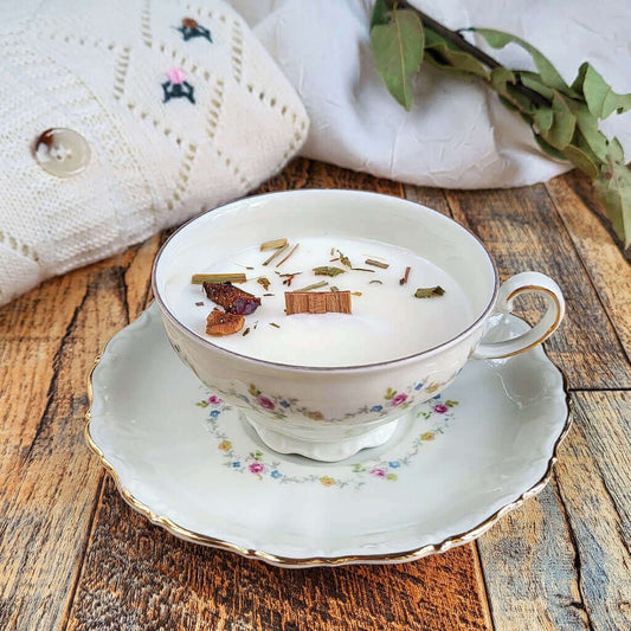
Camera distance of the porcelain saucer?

The depth is 376 mm.

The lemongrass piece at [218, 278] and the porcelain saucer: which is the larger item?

It'd be the porcelain saucer.

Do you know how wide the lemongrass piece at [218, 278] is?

3 mm, roughly.

